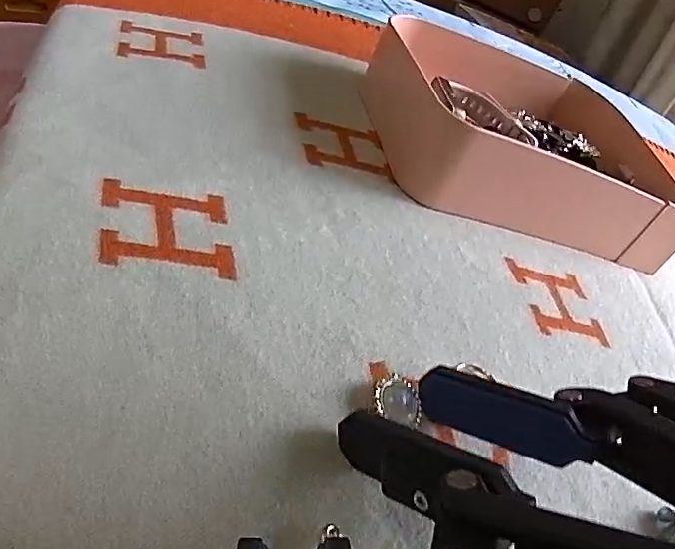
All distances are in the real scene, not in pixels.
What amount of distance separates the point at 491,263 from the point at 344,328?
0.309ft

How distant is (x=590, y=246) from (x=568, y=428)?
183 mm

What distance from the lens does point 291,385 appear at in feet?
0.59

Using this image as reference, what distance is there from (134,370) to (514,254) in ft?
0.61

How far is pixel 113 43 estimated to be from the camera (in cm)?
28.9

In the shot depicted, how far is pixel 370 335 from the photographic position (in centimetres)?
20.7

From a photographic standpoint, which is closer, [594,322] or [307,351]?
[307,351]

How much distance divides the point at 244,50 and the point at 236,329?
0.20 m

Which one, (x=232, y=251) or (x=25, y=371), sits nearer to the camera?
(x=25, y=371)

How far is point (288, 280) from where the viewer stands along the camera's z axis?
0.691ft

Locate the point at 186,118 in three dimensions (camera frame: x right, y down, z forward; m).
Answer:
(-0.064, -0.070, 0.259)

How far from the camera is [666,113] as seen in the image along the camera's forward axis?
870mm

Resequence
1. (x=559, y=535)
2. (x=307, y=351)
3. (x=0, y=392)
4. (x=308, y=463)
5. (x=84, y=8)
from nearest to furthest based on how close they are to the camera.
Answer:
(x=559, y=535) < (x=0, y=392) < (x=308, y=463) < (x=307, y=351) < (x=84, y=8)

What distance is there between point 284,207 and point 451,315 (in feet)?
0.25

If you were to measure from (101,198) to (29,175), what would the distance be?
3.0 cm

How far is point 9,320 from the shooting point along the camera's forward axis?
0.16m

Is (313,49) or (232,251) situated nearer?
(232,251)

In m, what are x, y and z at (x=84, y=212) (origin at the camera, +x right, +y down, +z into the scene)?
(-0.086, -0.024, 0.199)

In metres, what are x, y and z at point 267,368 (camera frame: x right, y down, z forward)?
(-0.021, 0.028, 0.181)

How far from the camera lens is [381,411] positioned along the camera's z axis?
186 millimetres

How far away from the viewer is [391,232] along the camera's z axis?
0.25m

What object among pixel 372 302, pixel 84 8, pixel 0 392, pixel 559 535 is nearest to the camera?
pixel 559 535

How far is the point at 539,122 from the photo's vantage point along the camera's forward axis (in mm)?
359
